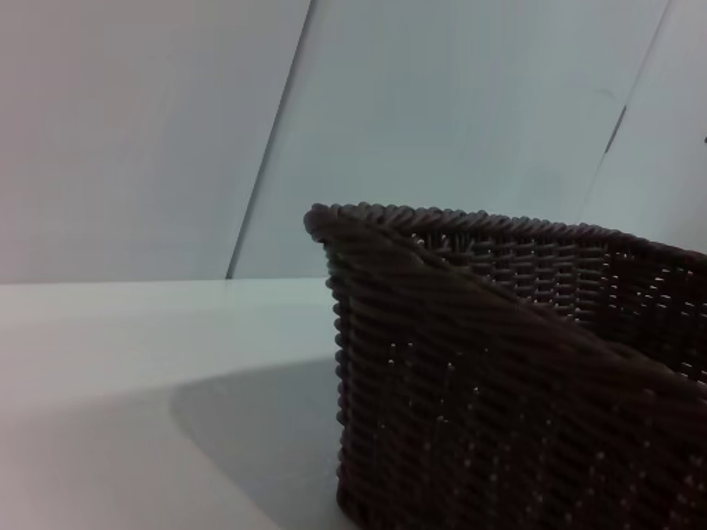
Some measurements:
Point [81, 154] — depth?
387 mm
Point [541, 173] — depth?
640 mm
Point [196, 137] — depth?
423 mm
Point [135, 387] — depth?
358 mm
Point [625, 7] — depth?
602 mm
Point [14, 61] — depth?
346 mm
